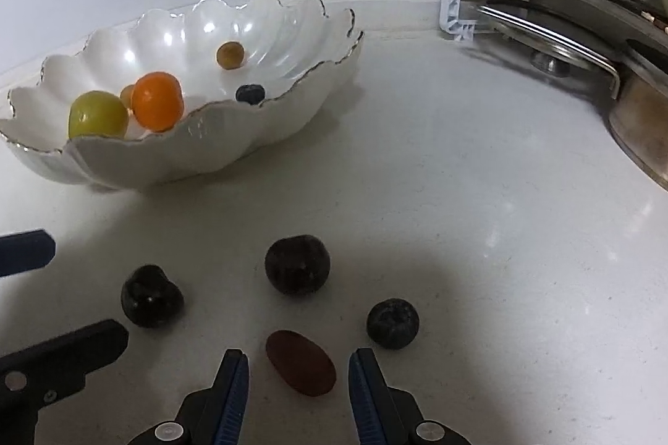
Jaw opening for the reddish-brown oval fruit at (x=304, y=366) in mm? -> 19 millimetres
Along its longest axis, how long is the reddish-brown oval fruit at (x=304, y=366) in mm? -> 32 millimetres
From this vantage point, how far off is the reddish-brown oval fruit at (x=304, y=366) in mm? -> 141 millimetres
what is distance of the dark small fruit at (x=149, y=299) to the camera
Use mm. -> 155 millimetres
